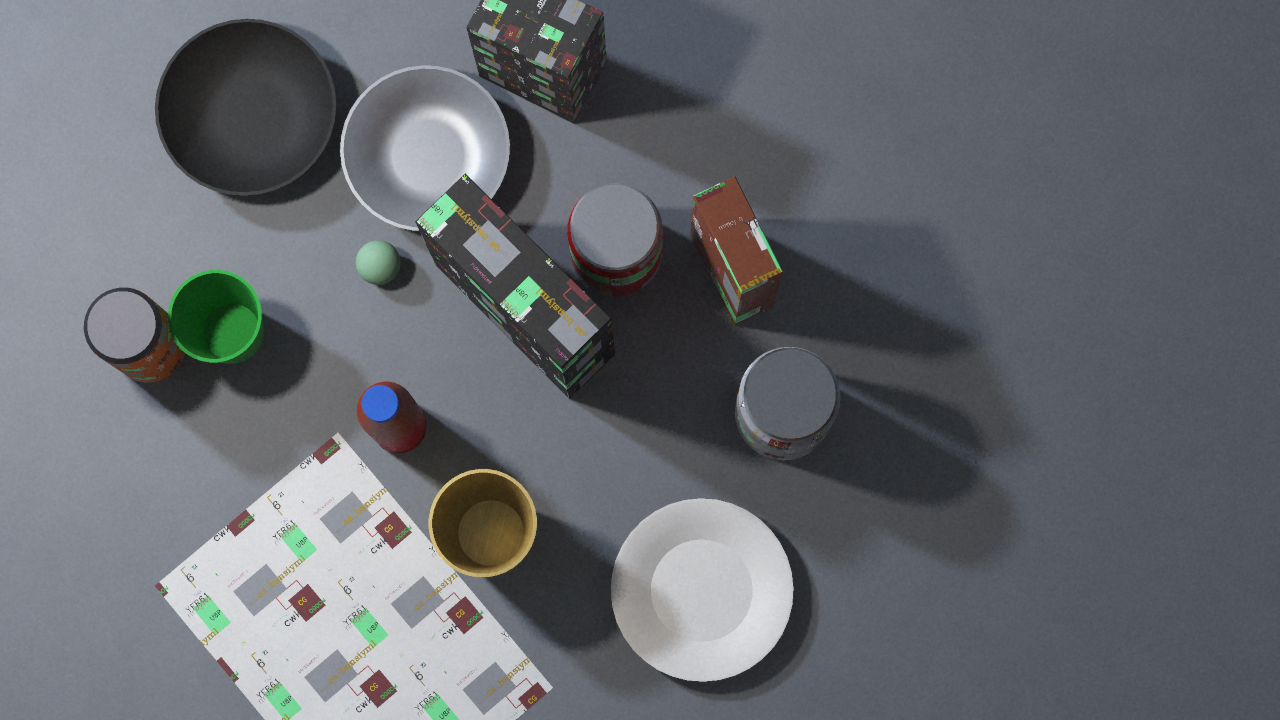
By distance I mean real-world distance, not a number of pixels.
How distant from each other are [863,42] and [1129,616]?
56.8 cm

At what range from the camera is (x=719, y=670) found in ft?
7.051

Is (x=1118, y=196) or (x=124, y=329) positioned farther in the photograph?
(x=1118, y=196)

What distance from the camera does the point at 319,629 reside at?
2.173 m

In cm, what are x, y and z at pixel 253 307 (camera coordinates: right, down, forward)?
(-34.2, -4.6, 218.3)

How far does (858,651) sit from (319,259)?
23.43 inches

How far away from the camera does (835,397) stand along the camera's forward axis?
6.804ft

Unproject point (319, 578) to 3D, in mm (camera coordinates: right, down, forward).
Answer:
(-283, 193, 2180)

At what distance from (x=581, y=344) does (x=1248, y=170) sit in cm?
65.6

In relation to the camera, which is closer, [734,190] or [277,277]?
[734,190]

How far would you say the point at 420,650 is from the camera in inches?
85.42

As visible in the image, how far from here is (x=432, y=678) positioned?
216.6 cm

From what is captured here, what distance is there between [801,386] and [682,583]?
8.79 inches

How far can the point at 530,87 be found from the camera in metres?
2.184

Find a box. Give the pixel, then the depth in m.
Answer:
[517, 285], 2.017 m

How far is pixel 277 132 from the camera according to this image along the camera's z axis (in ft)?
7.333

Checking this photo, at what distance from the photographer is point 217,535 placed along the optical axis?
218.6cm

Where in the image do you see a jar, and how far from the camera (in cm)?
[787,403], 207.3 cm
